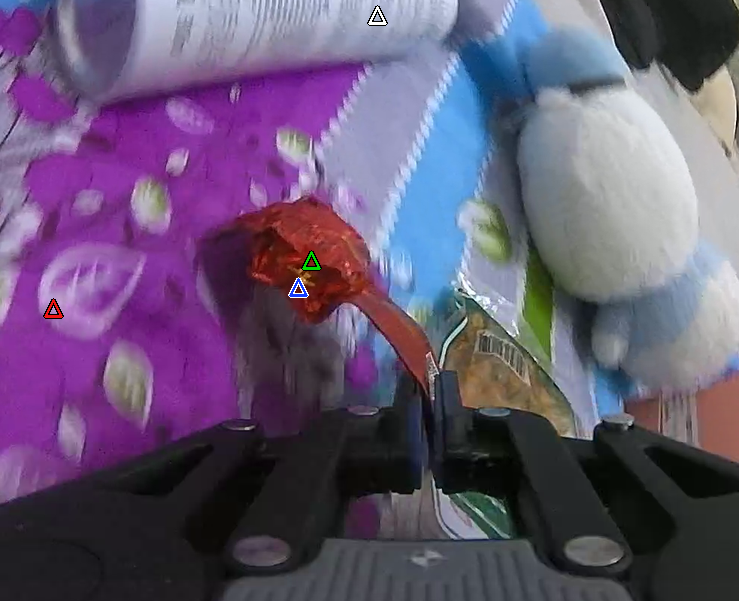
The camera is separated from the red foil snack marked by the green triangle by 0.147 metres.
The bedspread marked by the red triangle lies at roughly 0.124 metres from the camera.
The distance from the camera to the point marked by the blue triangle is 0.151 metres.
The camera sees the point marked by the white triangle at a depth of 0.212 metres.
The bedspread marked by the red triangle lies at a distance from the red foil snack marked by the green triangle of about 0.069 metres.
